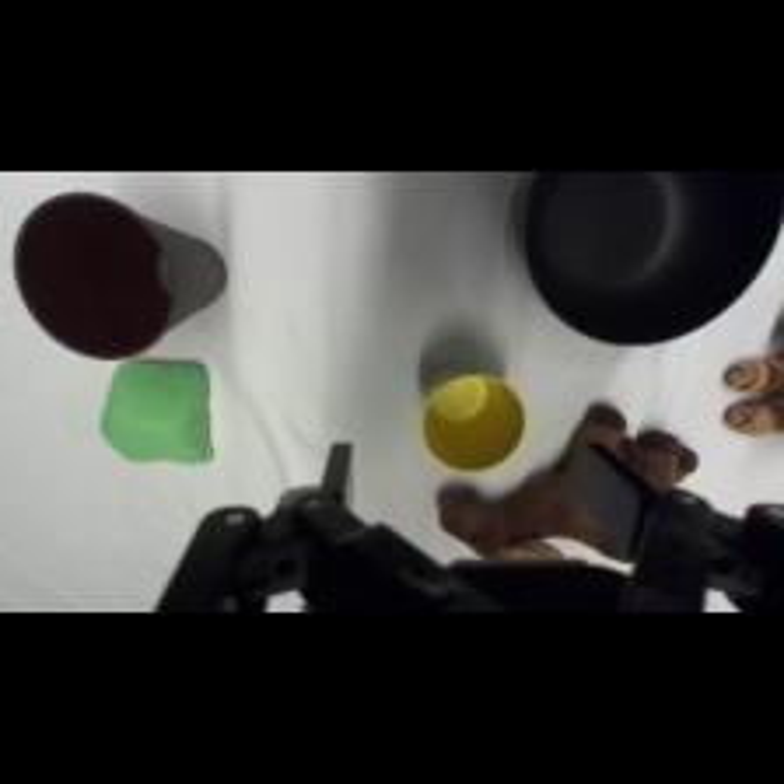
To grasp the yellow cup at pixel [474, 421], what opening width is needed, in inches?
I'd put it at 3.3 in.
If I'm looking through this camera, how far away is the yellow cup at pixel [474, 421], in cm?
38.4 cm.
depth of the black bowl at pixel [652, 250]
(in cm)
That's 35.1 cm.
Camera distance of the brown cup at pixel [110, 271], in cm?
That's 31.3 cm.
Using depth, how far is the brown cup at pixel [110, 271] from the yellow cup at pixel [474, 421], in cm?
~31.3 cm
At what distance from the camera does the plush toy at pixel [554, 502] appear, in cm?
37.4 cm from the camera.
